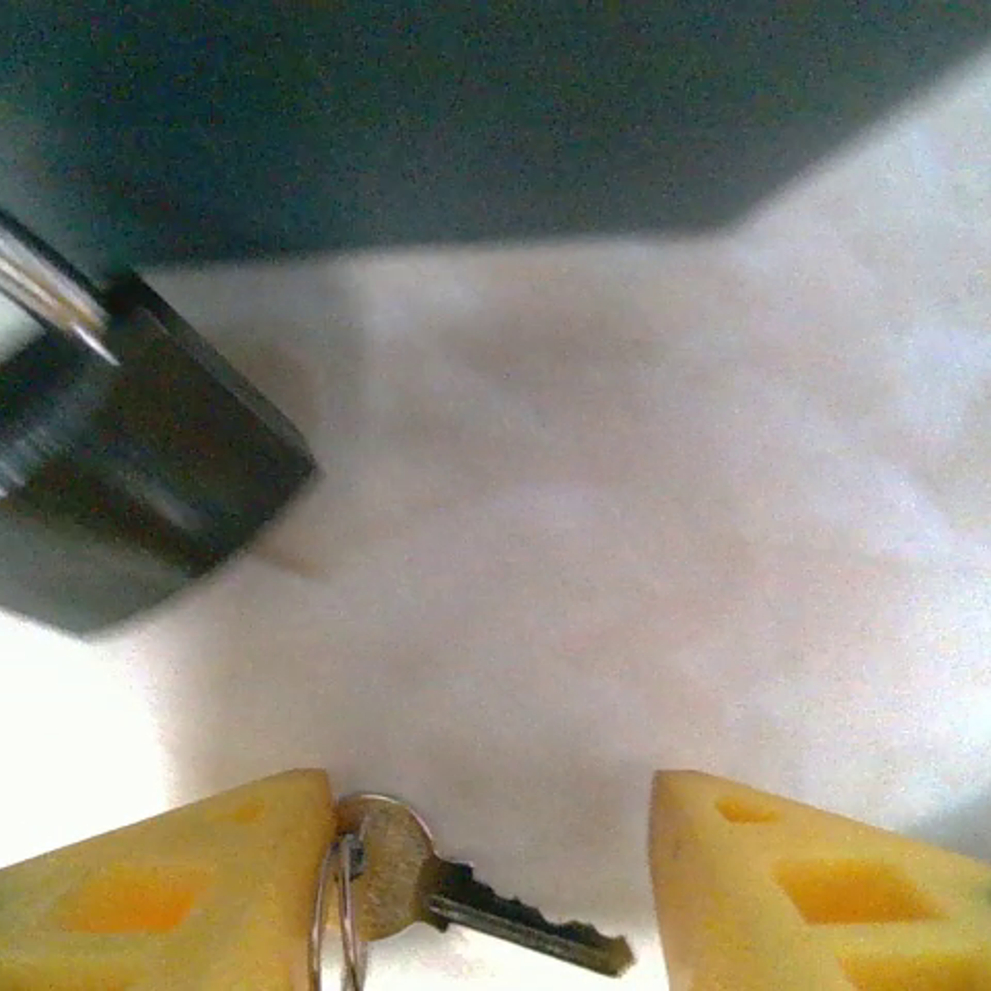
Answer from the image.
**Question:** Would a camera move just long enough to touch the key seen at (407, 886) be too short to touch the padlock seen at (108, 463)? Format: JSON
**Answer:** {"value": "no"}

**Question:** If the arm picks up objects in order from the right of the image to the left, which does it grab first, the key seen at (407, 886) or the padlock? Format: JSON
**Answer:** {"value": "the key"}

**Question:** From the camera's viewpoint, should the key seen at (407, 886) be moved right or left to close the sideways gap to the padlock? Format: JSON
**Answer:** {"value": "left"}

